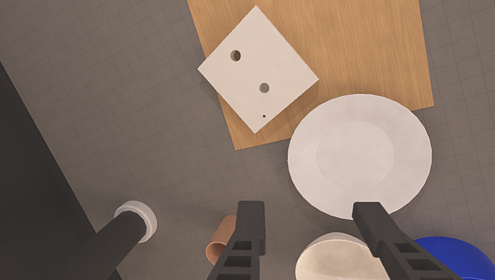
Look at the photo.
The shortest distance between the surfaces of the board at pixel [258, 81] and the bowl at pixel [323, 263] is 195 mm.
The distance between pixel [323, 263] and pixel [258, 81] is 348 mm.
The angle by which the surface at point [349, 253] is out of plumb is 90 deg.
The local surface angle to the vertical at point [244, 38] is 90 deg.
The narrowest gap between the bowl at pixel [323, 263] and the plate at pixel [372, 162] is 24 mm.
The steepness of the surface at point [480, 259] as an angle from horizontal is 90 deg.
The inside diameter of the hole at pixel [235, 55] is 17 mm.
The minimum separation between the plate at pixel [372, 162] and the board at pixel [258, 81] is 28 mm.
